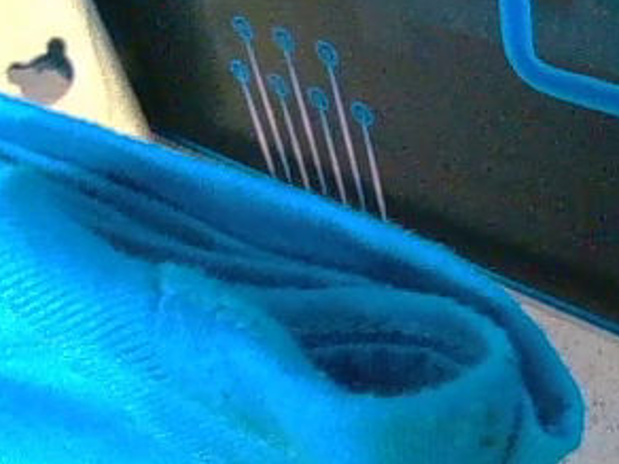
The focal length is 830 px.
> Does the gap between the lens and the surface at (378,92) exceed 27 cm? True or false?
true
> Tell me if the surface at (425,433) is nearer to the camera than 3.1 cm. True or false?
false
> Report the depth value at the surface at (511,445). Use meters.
0.074 m
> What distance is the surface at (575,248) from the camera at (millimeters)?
460 mm
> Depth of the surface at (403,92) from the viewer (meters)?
0.475 m
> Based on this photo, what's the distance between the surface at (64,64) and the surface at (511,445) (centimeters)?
55.5 cm
